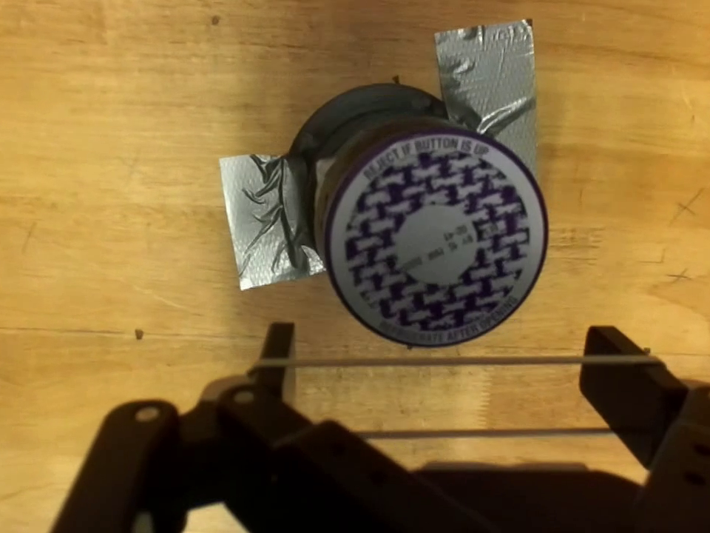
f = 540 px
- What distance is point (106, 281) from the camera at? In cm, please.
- approx. 29.4 centimeters
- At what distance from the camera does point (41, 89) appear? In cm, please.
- approx. 26.6 centimeters
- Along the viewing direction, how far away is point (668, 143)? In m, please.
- approx. 0.295 meters
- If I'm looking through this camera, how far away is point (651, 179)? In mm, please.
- approx. 300 millimeters
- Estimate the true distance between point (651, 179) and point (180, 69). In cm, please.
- approx. 25.5 centimeters
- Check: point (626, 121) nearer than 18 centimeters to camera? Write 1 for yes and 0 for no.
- 0
